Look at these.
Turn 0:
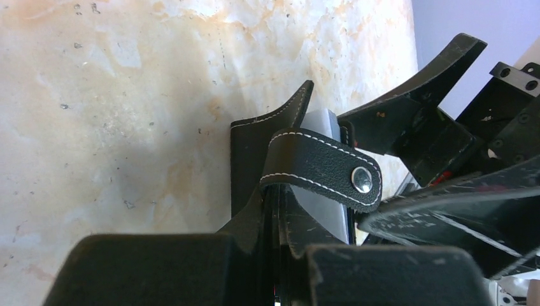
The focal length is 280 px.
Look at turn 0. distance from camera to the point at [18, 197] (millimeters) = 99
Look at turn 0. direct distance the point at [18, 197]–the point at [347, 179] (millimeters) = 121
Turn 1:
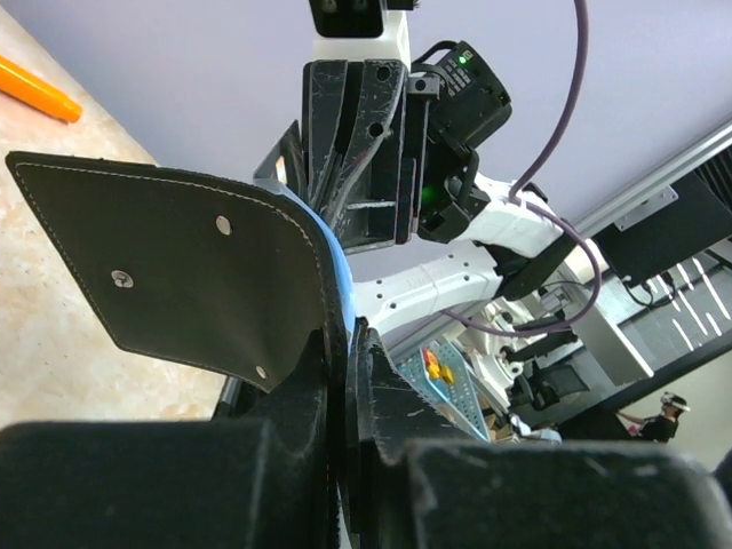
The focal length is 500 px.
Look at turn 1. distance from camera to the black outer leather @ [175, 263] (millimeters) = 168
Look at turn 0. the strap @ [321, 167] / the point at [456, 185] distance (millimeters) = 76
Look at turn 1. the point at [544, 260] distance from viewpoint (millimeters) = 587
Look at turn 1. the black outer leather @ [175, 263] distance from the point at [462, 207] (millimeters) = 282
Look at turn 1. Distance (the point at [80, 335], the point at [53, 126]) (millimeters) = 303
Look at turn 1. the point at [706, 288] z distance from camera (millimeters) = 4350
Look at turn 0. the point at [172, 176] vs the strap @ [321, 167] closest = strap @ [321, 167]
